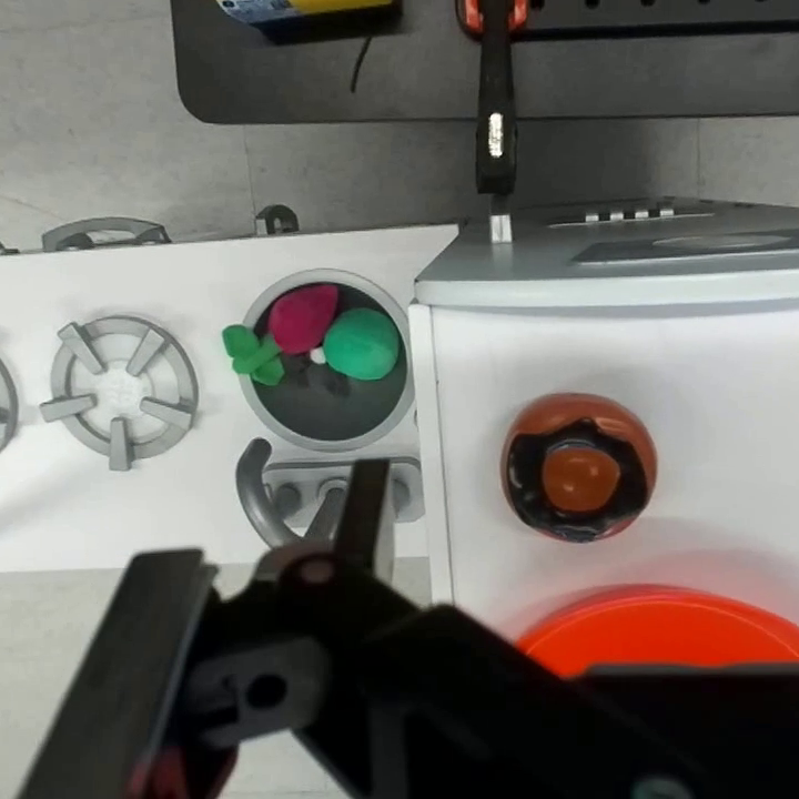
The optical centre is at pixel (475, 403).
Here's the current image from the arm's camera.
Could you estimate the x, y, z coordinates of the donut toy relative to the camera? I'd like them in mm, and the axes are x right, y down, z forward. 42, 26, 308
